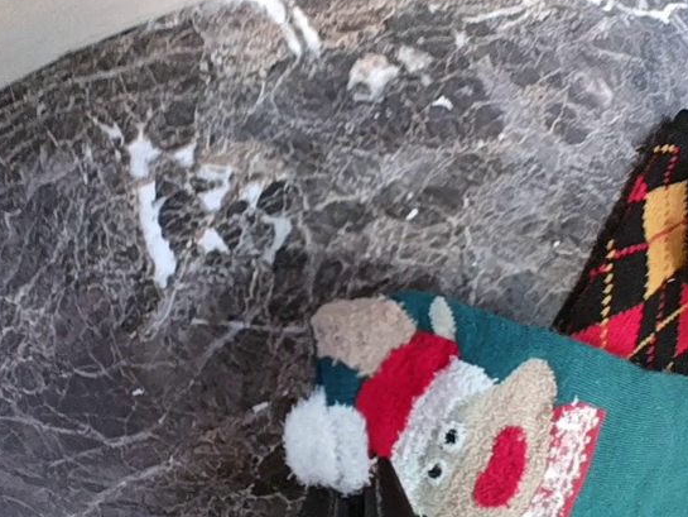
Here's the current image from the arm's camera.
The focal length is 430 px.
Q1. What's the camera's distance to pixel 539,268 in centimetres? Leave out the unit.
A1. 12.5

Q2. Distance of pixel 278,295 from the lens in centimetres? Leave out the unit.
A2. 10.8

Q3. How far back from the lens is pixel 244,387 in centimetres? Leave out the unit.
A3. 10.5

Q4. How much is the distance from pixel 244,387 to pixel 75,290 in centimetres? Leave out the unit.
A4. 5.0

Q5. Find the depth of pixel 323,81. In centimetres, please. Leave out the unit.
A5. 11.2

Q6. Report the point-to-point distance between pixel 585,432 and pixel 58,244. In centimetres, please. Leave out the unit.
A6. 15.3

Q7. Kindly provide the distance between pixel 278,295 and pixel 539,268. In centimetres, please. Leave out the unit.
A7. 7.9

